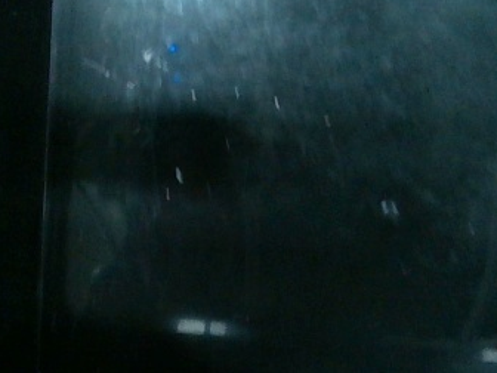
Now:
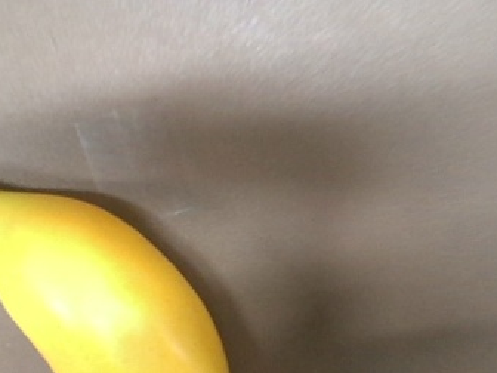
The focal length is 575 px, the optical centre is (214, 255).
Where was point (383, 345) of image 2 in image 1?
out of view
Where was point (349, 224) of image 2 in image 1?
out of view
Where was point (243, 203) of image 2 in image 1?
out of view
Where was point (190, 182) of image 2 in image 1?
out of view
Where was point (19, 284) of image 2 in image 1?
out of view
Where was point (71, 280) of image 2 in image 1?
out of view
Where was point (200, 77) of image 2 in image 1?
out of view
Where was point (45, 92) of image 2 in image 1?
out of view
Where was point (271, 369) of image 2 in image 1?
out of view
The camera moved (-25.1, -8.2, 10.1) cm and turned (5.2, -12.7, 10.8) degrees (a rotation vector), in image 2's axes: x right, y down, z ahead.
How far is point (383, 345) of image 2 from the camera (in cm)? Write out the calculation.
Match in image 1: out of view, so can't triangulate
Depth by eye ≈ 15.4 cm
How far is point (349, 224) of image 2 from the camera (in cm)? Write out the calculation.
Match in image 1: out of view, so can't triangulate
Depth by eye ≈ 14.5 cm
